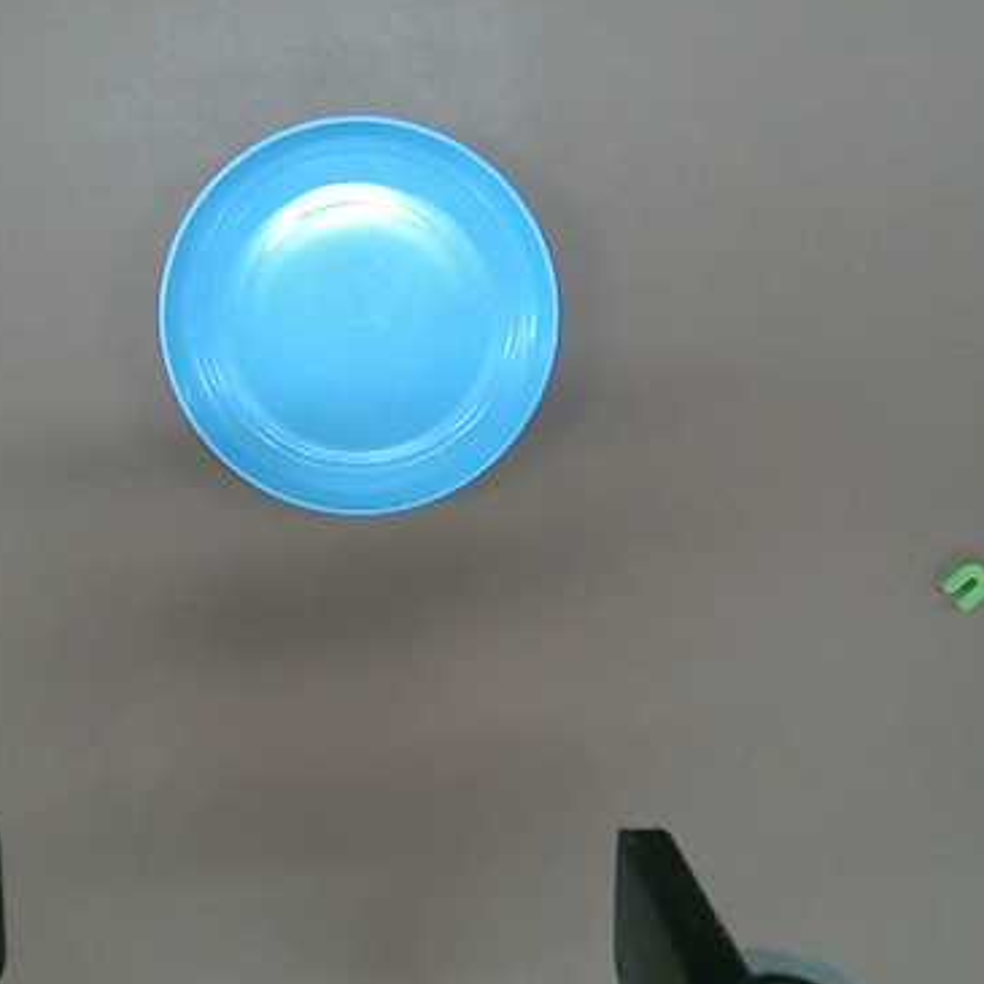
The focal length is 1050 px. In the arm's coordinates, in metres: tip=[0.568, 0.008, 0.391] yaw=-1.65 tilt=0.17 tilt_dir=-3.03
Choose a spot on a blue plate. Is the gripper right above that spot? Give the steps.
Blue plate: at (359, 308)
Going straight down, the gripper lands at: (333, 389)
Error right in the picture ≈ 0.014 m
Error up in the picture ≈ 0.041 m
Picture right, in the arm's axes = (cos(yaw), sin(yaw)) = (cos(-1.65), sin(-1.65)) = (-0.079, -0.997)
Picture up, in the arm's axes = (-sin(yaw), cos(yaw)) = (0.997, -0.079)
Move = error right × picture right + error up × picture up = 0.014 × (-0.079, -0.997) + 0.041 × (0.997, -0.079) = (0.040, -0.017) m
New position = tip + move = (0.568, 0.008) + (0.040, -0.017) = (0.608, -0.009) m
Length of the move = √(0.040² + (-0.017)²) = 0.043 m
Lined up (within 0.02 m)? 0.043 ≥ 0.02, so no
